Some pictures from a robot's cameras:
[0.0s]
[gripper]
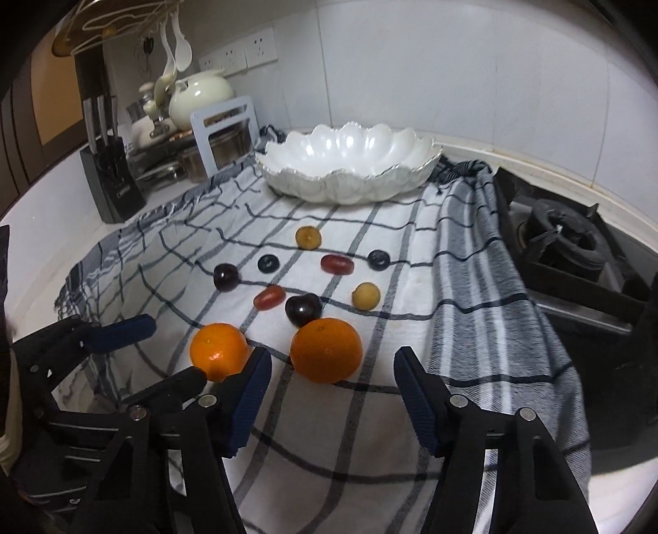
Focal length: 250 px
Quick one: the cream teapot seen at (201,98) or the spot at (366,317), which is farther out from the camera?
The cream teapot seen at (201,98)
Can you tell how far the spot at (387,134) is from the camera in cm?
~41.6 centimeters
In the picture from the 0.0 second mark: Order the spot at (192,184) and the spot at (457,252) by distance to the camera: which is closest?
The spot at (457,252)
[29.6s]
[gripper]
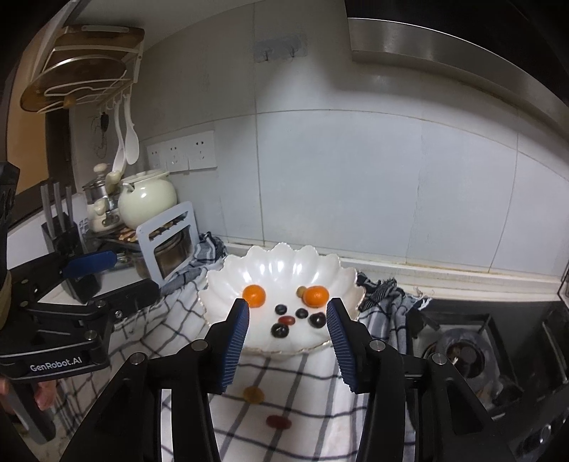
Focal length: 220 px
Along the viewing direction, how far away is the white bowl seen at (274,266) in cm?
~47.7 centimeters
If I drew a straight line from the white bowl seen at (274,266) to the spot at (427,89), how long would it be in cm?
~49.3 centimeters
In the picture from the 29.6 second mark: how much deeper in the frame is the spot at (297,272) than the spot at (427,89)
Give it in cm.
~20.5 centimeters
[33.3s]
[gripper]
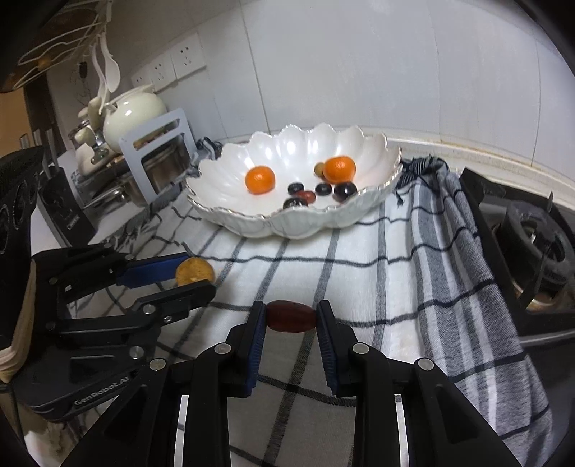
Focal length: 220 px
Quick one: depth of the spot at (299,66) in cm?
~29.7 centimeters
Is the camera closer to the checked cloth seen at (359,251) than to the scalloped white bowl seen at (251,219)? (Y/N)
N
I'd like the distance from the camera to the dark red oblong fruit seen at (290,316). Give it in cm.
~11.5 centimeters
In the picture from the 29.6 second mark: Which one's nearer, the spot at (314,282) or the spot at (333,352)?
The spot at (333,352)
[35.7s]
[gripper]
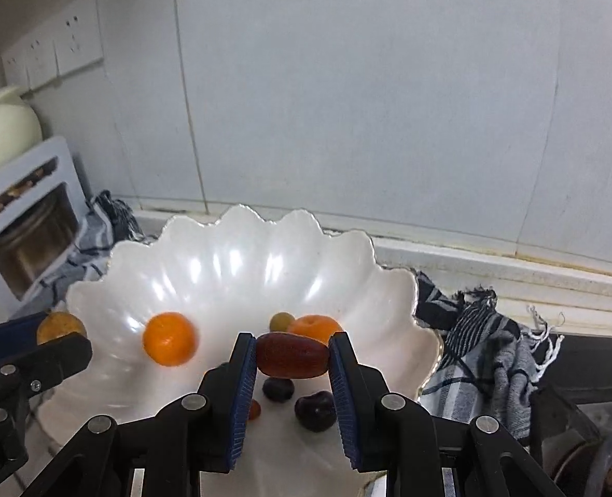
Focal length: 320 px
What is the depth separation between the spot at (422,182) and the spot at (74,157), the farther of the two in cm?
~7.9 centimeters
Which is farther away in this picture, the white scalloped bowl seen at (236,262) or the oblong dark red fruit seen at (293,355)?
The white scalloped bowl
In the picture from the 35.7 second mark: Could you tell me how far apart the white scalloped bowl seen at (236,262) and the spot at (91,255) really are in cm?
~19.5 centimeters
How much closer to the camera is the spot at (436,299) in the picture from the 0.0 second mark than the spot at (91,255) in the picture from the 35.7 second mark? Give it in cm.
12.5 centimeters
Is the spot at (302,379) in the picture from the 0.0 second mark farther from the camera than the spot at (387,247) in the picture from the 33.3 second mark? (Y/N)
N
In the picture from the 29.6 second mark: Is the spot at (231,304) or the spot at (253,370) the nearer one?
The spot at (253,370)
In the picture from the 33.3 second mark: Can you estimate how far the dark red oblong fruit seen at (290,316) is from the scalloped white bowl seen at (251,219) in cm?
~9.8 centimeters
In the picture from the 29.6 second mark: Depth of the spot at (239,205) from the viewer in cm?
~50.8 centimeters
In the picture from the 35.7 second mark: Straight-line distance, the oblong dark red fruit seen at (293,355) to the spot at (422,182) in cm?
~21.5 centimeters
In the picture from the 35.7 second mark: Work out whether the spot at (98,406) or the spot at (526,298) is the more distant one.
The spot at (526,298)
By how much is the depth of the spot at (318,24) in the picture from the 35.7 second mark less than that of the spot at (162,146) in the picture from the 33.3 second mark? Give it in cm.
16.6 centimeters
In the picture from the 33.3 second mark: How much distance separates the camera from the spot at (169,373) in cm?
~6.3 centimeters
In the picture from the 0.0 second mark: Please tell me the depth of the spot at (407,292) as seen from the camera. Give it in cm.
~21.5 centimeters
